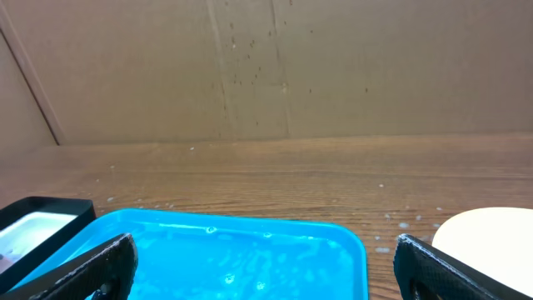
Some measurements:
Question: How far forward along the approach axis does the tray at 213,257 sit relative to the gripper's fingertips?
Answer: approximately 18.0cm

Question: Checking alignment with the tray at 213,257: does the arm go left or right?
Answer: left

Question: What's the image-vertical offset of the tray at 213,257 from the gripper's line in the wrist camera?
Answer: down by 19.3cm

